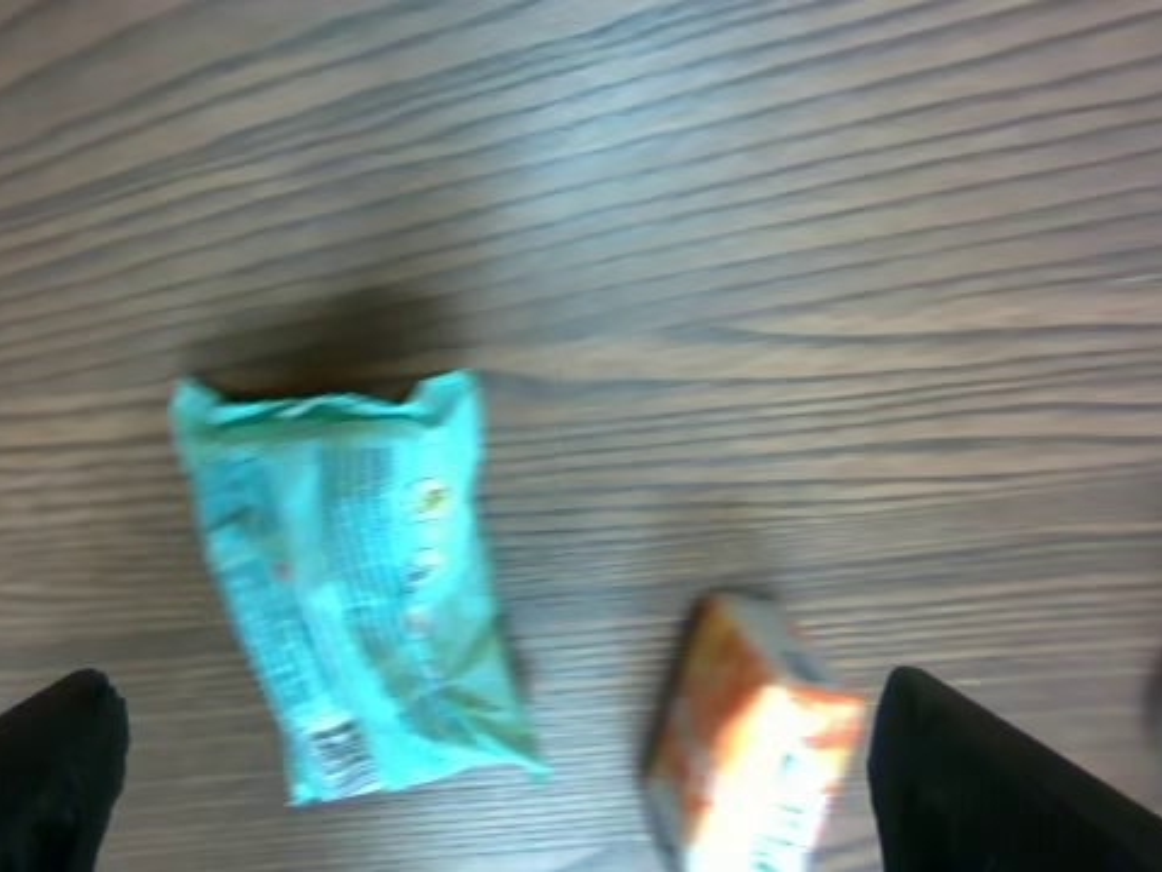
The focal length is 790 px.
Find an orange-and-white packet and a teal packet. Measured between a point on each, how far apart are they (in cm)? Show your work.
Orange-and-white packet: at (758, 718), depth ≈ 18.4 cm
Teal packet: at (335, 475), depth ≈ 18.6 cm
Gap in the image plane ≈ 11.5 cm
Depth gap = 18.6 - 18.4 = 0.2 cm
Total distance = √(gap in the image plane² + depth gap²) = √(11.5² + 0.2²) = 11.5 cm
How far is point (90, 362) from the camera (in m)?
0.213
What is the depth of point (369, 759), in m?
0.210
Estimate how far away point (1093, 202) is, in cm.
20.6
